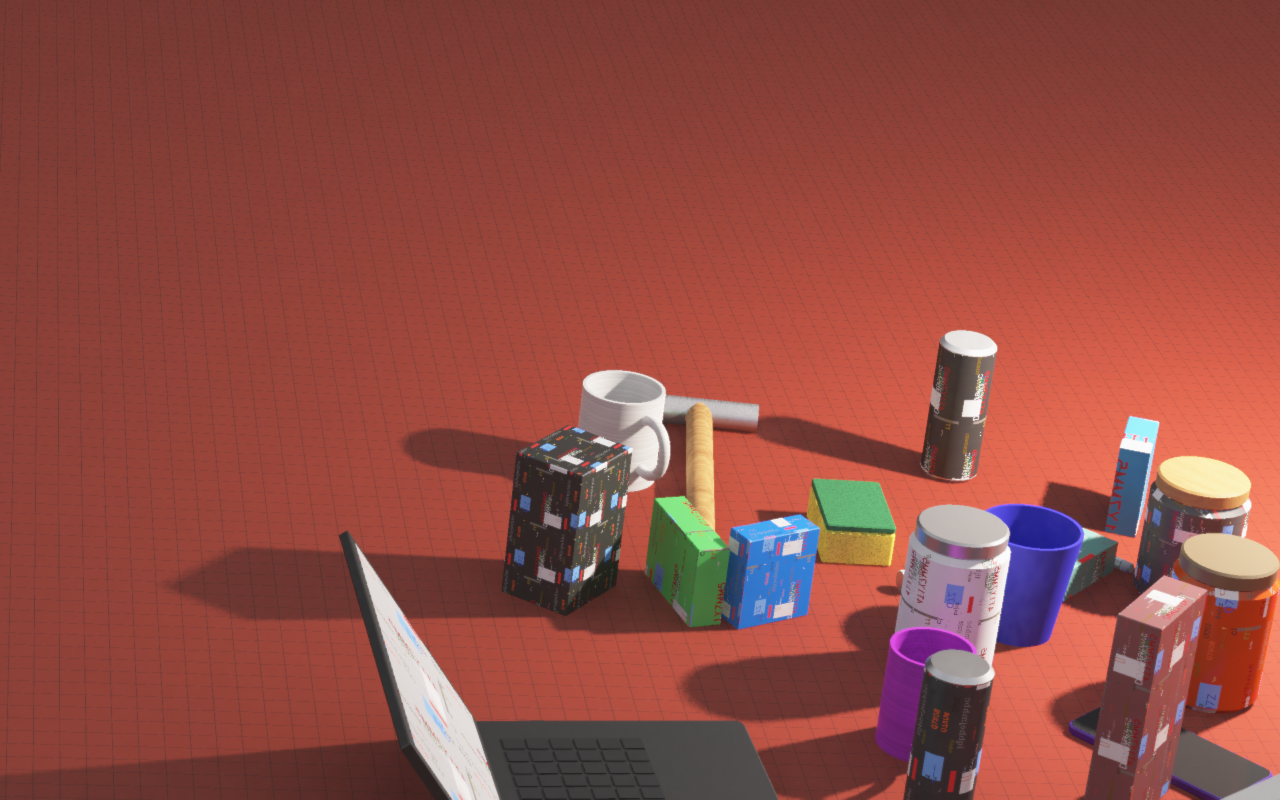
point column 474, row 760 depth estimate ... 2.8 m
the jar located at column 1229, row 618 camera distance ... 3.1 m
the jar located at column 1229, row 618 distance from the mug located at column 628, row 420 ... 0.6 m
